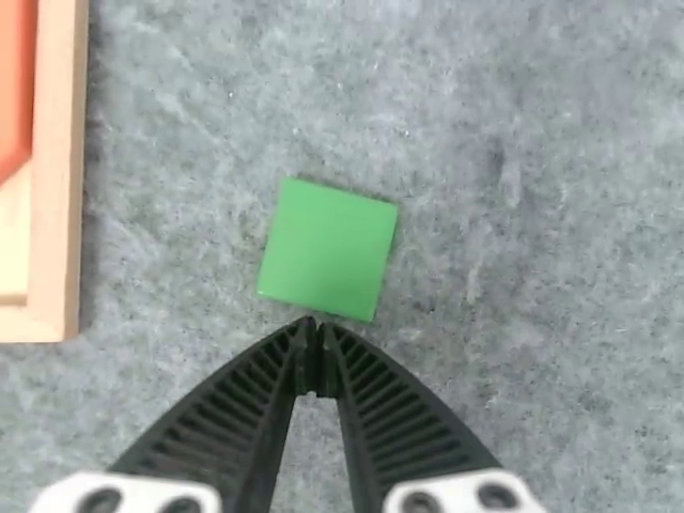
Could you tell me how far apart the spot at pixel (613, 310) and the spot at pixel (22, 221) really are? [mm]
181 mm
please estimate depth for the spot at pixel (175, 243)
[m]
0.141 m
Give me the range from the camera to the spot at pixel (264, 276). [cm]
14.1 cm
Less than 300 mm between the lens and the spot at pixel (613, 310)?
yes
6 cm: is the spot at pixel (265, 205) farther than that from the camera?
yes
